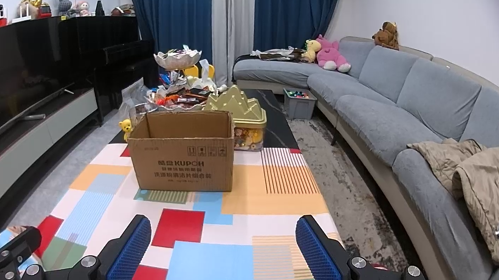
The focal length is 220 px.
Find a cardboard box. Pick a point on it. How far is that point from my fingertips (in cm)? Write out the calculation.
Where the fingertips would meet: pixel (225, 215), depth ≈ 12.9 cm
Cardboard box: pixel (178, 151), depth ≈ 45.2 cm
Forward = object depth - fingertip depth = 45.2 - 12.9 = 32.3 cm
Right of the fingertips ≈ -9.7 cm
Down from the fingertips ≈ -4.7 cm
Straight-line distance = √(forward² + right² + down²) = √(32.3² + (-9.7)² + (-4.7)²) = 34.1 cm
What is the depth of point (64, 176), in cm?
120.6
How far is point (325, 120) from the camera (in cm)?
188.1
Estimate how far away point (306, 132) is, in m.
1.68
